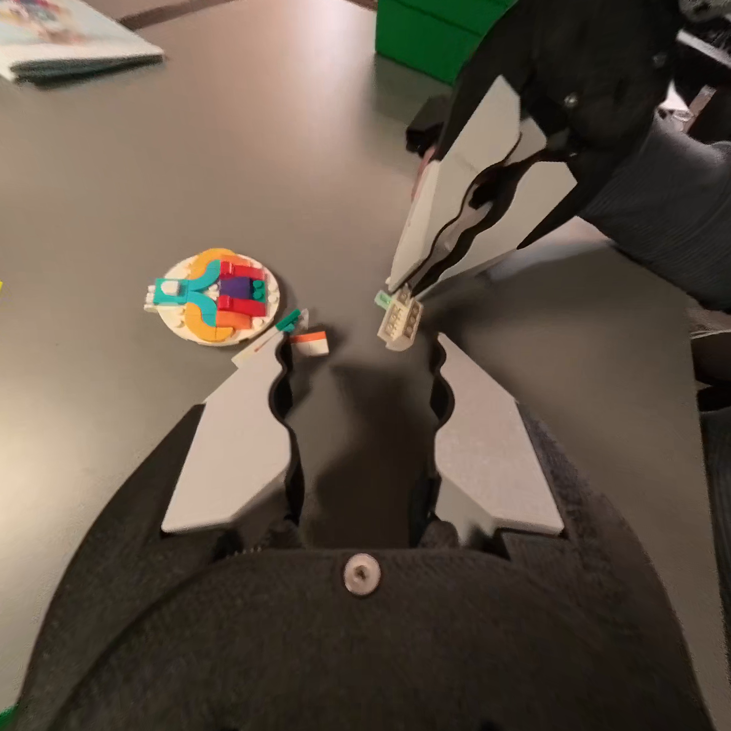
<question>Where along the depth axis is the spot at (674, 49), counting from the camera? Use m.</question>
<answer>0.135 meters, roughly.</answer>
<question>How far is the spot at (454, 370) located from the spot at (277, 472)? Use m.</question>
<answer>Looks like 0.067 meters.</answer>
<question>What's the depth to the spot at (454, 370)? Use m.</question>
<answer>Somewhere near 0.107 meters.</answer>
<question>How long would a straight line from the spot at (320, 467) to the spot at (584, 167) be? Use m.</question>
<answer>0.199 meters</answer>
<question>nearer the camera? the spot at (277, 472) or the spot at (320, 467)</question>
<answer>The spot at (277, 472) sits closer.</answer>
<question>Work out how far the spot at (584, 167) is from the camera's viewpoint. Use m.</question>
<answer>Somewhere near 0.153 meters.</answer>
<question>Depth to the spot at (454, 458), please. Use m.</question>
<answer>Looks like 0.075 meters.</answer>
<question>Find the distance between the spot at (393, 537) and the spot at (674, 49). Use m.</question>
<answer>Estimated: 0.251 meters.</answer>
